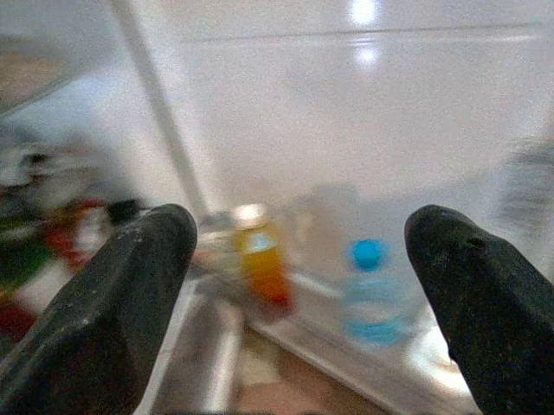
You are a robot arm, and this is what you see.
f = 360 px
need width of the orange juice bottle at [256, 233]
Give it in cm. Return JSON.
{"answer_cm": 4.9}
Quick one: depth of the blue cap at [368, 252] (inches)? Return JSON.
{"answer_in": 12.5}
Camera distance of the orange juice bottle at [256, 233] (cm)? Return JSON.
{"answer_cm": 43.3}
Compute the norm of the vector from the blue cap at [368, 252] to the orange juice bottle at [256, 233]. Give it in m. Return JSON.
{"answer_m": 0.157}
